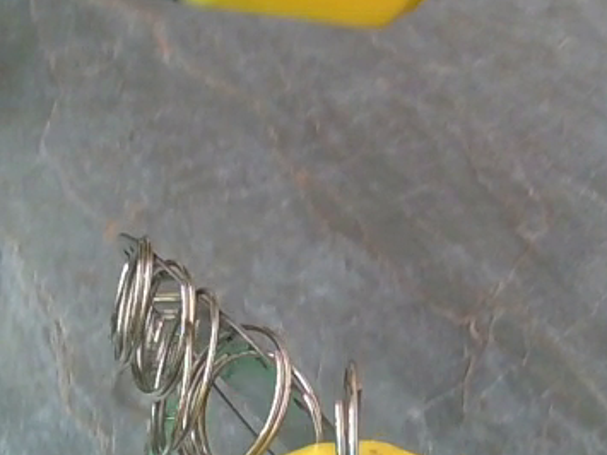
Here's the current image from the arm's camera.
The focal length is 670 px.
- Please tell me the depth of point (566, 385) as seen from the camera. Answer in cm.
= 27.1
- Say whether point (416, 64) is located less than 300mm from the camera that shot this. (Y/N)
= N
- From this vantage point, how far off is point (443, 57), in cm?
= 45.5
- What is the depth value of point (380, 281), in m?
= 0.314
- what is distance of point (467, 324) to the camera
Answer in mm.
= 295
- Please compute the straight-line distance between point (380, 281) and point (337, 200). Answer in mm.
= 59
